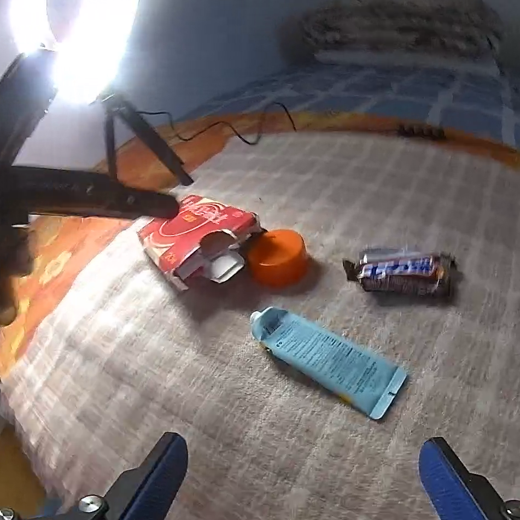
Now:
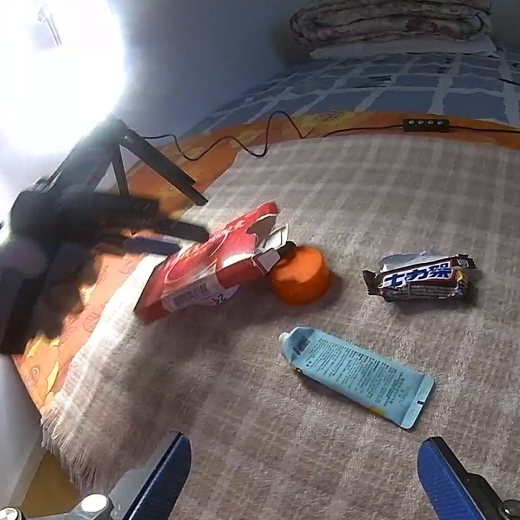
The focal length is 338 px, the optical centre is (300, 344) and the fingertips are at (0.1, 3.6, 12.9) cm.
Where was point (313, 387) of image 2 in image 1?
[281, 369]
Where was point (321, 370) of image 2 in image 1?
[291, 351]
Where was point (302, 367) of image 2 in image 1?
[271, 347]
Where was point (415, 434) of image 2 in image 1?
[384, 425]
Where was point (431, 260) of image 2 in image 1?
[413, 255]
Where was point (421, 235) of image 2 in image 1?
[405, 233]
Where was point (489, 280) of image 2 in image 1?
[469, 282]
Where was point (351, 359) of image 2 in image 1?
[323, 344]
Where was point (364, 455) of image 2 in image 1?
[330, 443]
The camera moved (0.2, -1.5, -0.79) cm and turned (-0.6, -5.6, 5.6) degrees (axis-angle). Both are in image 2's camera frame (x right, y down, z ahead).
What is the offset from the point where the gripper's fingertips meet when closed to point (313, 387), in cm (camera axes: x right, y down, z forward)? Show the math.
Same point in image 1: (281, 369)
Lens distortion: small
With the camera's turn undone = (281, 369) rotated by (0.6, 5.6, -5.6) degrees = (316, 366)
Shift in y = 366 - 387 = -21 px
Pixels from centre = 366 - 344 = 22 px
Depth = (focal length * move down - pixels from centre * move ahead) / shift = (338 * (-1.5) - 22 * (-0.79)) / (-21) = (-507 - (-17.38)) / (-21) = -489.62 / (-21) = 23.3 cm
Right of the camera = (x - centre x) * depth / focal length = (313 - 300) * 23.3 / 338 = 0.9 cm
Down from the camera = (y - centre y) * depth / focal length = (387 - 344) * 23.3 / 338 = 3.0 cm
Offset = (right, down, depth) - fingertips = (0.9, 3.0, 23.3) - (0.1, 3.6, 12.9) = (0.8, -0.6, 10.4) cm
Between the fingers? no
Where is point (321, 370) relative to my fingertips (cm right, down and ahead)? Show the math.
Same point in image 1: (291, 351)
Lens distortion: small
With the camera's turn undone = (291, 351) rotated by (0.6, 5.6, -5.6) degrees = (325, 347)
Shift in y = 347 - 370 = -23 px
Pixels from centre = 347 - 344 = 3 px
Depth = (focal length * move down - pixels from centre * move ahead) / shift = (338 * (-1.5) - 3 * (-0.79)) / (-23) = (-507 - (-2.37)) / (-23) = -504.63 / (-23) = 21.9 cm
Right of the camera = (x - centre x) * depth / focal length = (321 - 300) * 21.9 / 338 = 1.4 cm
Down from the camera = (y - centre y) * depth / focal length = (370 - 344) * 21.9 / 338 = 1.7 cm
Offset = (right, down, depth) - fingertips = (1.4, 1.7, 21.9) - (0.1, 3.6, 12.9) = (1.3, -1.9, 9.0) cm
Between the fingers? no
